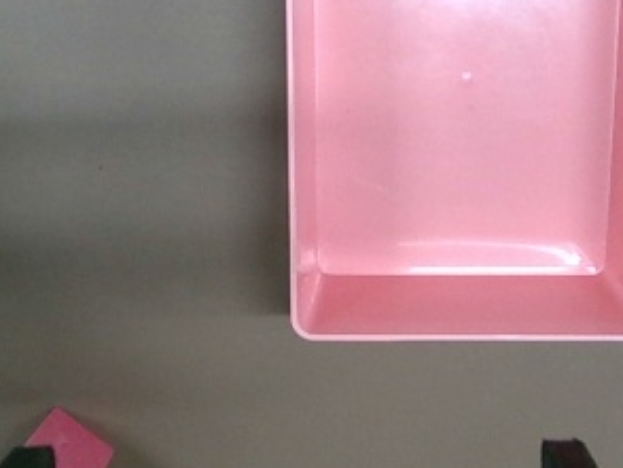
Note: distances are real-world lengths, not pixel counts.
range the point at column 32, row 280 to the point at column 265, row 195:
197 mm
the point at column 314, row 219 depth (from camera):
617 mm
Euclidean the point at column 20, row 3–the point at column 314, row 219:
267 mm
the point at column 535, row 384 range from camera:
650 mm
